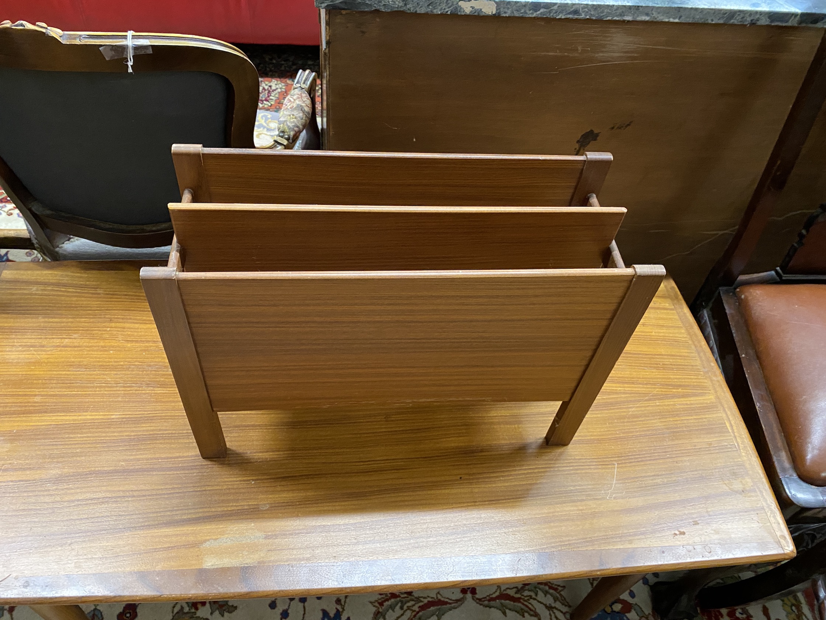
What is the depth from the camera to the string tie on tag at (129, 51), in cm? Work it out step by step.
Edge pixels: (130, 30), (129, 72)
Physical size across the line of sight ≈ 5.5 cm
Size in the image = √((130 − 129)² + (72 − 30)²) = 42 px
Focal length ≈ 550 px
Distance = focal length × physical size / size in the image = 550 × 5.5 / 42 = 72.0 cm
